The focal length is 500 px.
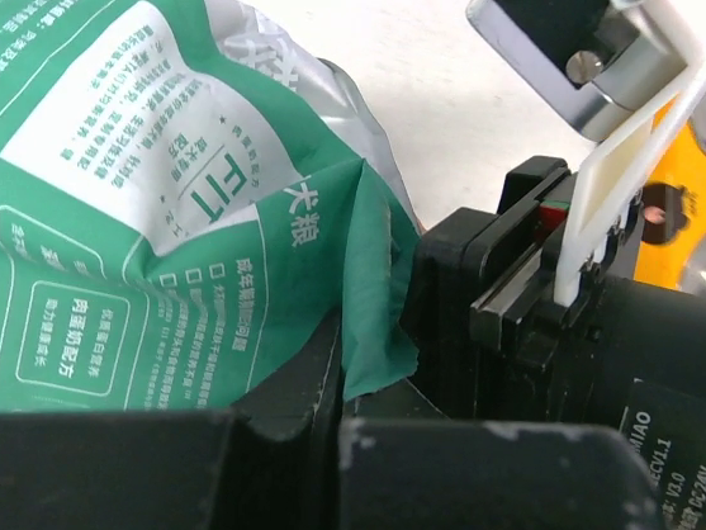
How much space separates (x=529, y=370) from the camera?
9.9 cm

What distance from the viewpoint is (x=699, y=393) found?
9.8cm

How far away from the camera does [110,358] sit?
0.122 m

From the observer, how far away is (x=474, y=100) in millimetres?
362

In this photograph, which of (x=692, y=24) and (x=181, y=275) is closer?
(x=692, y=24)

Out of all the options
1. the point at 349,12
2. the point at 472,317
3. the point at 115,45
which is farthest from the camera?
the point at 349,12

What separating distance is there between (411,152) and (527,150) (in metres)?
0.098

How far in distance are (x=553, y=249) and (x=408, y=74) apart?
27.5 centimetres

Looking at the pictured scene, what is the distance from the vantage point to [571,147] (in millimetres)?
392

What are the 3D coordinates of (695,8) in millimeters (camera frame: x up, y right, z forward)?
(41, 54, 77)

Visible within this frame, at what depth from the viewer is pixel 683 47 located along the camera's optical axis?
77 mm

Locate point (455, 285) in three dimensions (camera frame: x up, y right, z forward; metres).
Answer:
(-0.004, 0.022, 0.104)

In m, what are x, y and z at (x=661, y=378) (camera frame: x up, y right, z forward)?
(-0.024, 0.065, 0.102)

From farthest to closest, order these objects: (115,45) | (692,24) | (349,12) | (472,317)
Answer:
(349,12)
(115,45)
(472,317)
(692,24)

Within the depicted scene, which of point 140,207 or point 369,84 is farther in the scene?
point 369,84

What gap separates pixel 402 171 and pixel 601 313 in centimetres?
26.2

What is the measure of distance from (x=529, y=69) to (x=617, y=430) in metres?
0.078

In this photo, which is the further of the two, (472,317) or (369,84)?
(369,84)

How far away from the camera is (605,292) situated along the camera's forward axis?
0.384 ft

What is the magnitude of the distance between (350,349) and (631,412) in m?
0.062

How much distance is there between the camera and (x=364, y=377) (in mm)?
93

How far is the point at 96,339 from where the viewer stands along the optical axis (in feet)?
0.393

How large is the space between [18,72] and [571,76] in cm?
11.6
